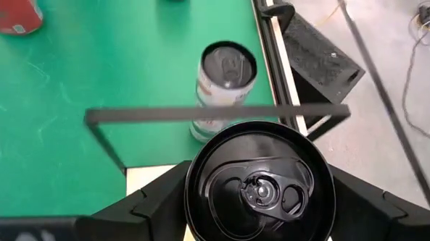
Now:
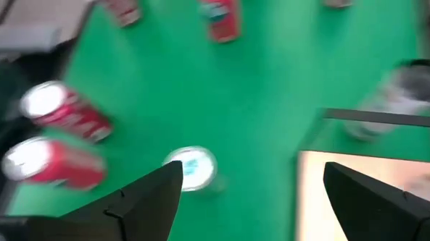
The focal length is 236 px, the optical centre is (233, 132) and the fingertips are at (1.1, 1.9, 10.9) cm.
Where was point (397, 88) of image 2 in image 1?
[203, 77]
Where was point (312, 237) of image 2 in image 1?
out of view
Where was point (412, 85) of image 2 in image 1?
[216, 72]
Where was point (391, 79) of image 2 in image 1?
[201, 68]
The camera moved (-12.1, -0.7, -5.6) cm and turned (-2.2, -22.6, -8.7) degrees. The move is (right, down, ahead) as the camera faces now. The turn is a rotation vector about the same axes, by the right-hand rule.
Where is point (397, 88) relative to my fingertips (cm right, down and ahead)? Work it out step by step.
Same point in image 1: (203, 77)
Lens distortion: small
With the camera's turn undone = (203, 77) rotated by (2.2, 22.6, 8.7) degrees = (308, 68)
Shift in x = 308 − 397 = -89 px
Pixels from centre = 308 − 233 = 75 px
Depth = (focal length × move right − pixels from centre × move ahead) / shift = (236 × (-12.1) − 75 × (-5.6)) / (-89) = (-2855.6 − (-420)) / (-89) = -2435.6 / (-89) = 27.4 cm
Right of the camera ≈ 19.2 cm
Down from the camera ≈ -5.2 cm
Offset = (right, down, depth) − fingertips = (19.2, -5.2, 27.4) − (1.1, 1.9, 10.9) = (18.1, -7.1, 16.5) cm
Between the fingers? no
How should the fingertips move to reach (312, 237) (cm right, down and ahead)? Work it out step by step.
Same point in image 1: out of view, so can't triangulate
Estimated depth ≈ 30.1 cm
Right of the camera ≈ 10.2 cm
Down from the camera ≈ 13.5 cm
Offset = (right, down, depth) − fingertips = (10.2, 13.5, 30.1) − (1.1, 1.9, 10.9) = (9.1, 11.6, 19.2) cm
Between the fingers? no
